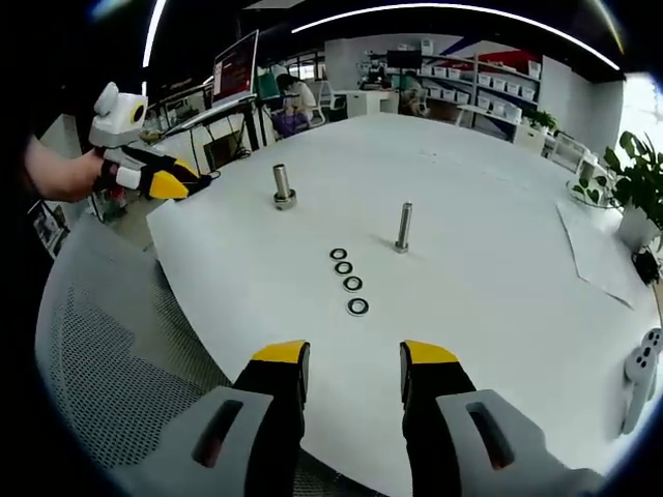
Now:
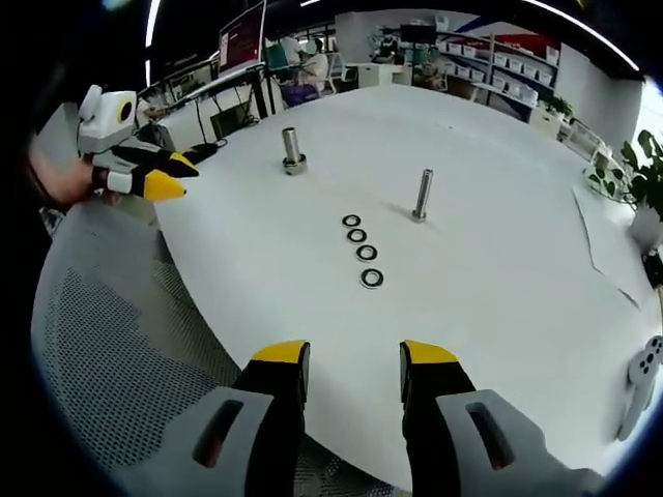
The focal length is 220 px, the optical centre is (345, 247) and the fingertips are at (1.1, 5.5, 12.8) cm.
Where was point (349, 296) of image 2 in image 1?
[336, 323]
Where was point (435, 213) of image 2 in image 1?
[417, 243]
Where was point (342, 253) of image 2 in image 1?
[329, 284]
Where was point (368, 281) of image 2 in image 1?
[354, 309]
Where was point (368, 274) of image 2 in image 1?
[354, 303]
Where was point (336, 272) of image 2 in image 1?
[324, 302]
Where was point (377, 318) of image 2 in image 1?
[364, 342]
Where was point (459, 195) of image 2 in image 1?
[440, 223]
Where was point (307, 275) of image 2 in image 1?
[297, 305]
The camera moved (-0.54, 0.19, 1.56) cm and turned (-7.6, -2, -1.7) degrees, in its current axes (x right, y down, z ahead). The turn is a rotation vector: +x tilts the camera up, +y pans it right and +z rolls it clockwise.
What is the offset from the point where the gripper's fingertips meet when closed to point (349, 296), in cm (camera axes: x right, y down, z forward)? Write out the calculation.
Same point in image 1: (336, 323)
Lens distortion: small
Corrected for the turn = (336, 323) rotated by (7.6, 2, 1.7) degrees = (342, 291)
Shift in x = 342 − 349 = -7 px, too small to triangulate
Depth ≈ 17.6 cm
Right of the camera = (x − centre x) × depth ÷ focal length = (349 − 345) × 17.6 ÷ 220 = 0.3 cm
Down from the camera = (y − centre y) × depth ÷ focal length = (296 − 247) × 17.6 ÷ 220 = 3.9 cm
Offset = (right, down, depth) − fingertips = (0.3, 3.9, 17.6) − (1.1, 5.5, 12.8) = (-0.8, -1.6, 4.8) cm
Would closing now pinch that exact spot? no
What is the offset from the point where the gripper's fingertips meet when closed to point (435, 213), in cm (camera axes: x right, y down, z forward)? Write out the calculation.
Same point in image 1: (417, 243)
Lens distortion: small
Corrected for the turn = (417, 243) rotated by (7.6, 2, 1.7) degrees = (427, 216)
Shift in x = 427 − 435 = -8 px, too small to triangulate
Depth ≈ 23.3 cm
Right of the camera ≈ 10.2 cm
Down from the camera ≈ -3.9 cm
Offset = (right, down, depth) − fingertips = (10.2, -3.9, 23.3) − (1.1, 5.5, 12.8) = (9.1, -9.4, 10.5) cm
Would closing now pinch that exact spot? no
